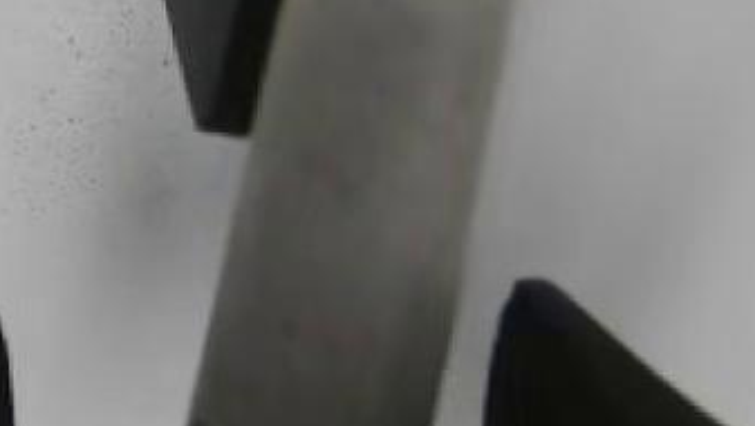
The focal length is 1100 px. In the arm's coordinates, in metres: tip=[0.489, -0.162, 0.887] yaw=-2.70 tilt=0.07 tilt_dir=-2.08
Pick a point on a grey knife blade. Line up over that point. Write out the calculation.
Grey knife blade: pixel (366, 214)
Where the gripper would land: (258, 380)
Error right in the picture ≈ 0.005 m
Error up in the picture ≈ 0.036 m
Picture right, in the arm's axes = (cos(yaw), sin(yaw)) = (cos(-2.70), sin(-2.70)) = (-0.904, -0.427)
Picture up, in the arm's axes = (-sin(yaw), cos(yaw)) = (0.427, -0.904)
Move = error right · picture right + error up · picture up = 0.005 · (-0.904, -0.427) + 0.036 · (0.427, -0.904) = (0.011, -0.035) m
Target = tip + move = (0.489, -0.162) + (0.011, -0.035) = (0.500, -0.197) m
Length of the move = √(0.011² + (-0.035)²) = 0.037 m
Lined up already (within 0.02 m)? 0.037 ≥ 0.02, so no
